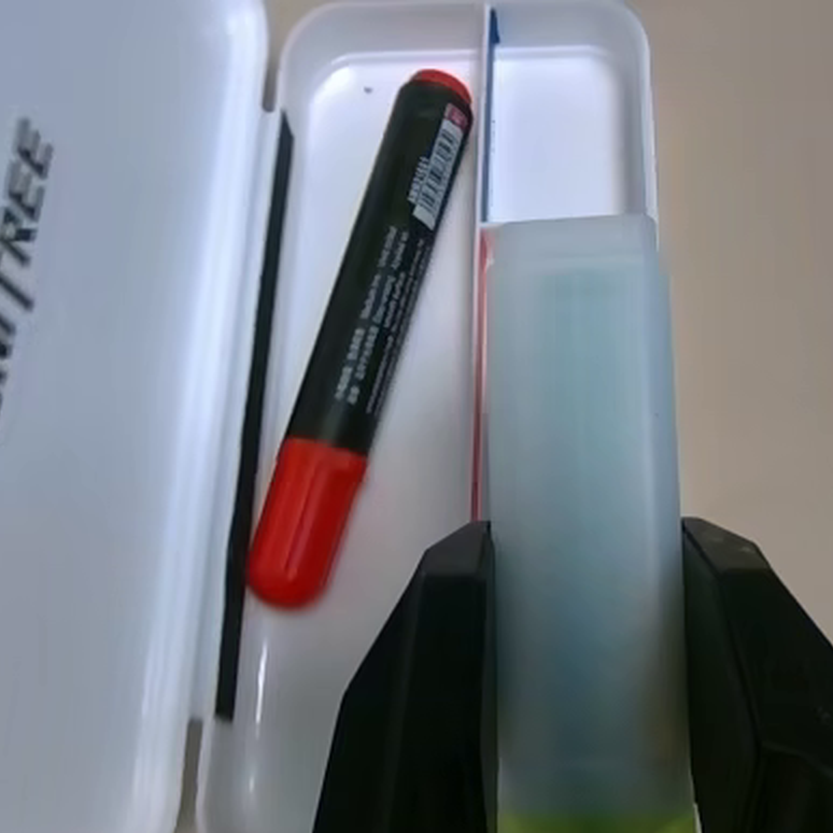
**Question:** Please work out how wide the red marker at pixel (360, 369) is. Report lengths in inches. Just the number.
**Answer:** 0.7

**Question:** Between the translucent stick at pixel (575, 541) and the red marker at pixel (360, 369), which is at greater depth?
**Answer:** red marker

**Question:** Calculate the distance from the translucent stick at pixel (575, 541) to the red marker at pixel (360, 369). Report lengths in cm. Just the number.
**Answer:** 7.9

